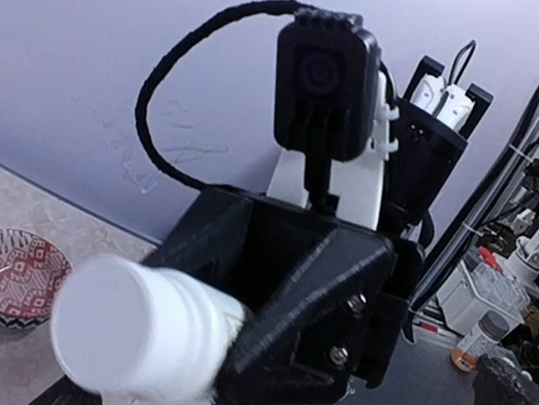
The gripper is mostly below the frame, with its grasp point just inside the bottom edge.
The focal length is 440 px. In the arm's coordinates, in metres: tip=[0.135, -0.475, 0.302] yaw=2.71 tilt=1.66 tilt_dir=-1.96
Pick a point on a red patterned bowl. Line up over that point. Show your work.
Red patterned bowl: at (13, 269)
Spot straight below the gripper: below the image
Gap right in the image ≈ -0.189 m
Gap up in the image ≈ 0.269 m
Image right, in the arm's axes = (cos(yaw), sin(yaw)) = (cos(2.71), sin(2.71)) = (-0.908, 0.418)
Image up, in the arm's axes = (-sin(yaw), cos(yaw)) = (-0.418, -0.908)
Move = gap right * image right + gap up * image up = -0.189 * (-0.908, 0.418) + 0.269 * (-0.418, -0.908) = (0.059, -0.323) m
New position = tip + move = (0.135, -0.475) + (0.059, -0.323) = (0.194, -0.798) m
Distance to move = sqrt(0.059^2 + (-0.323)^2) = 0.328 m
Lined up to begin with (within 0.02 m)? 0.328 >= 0.02, so no
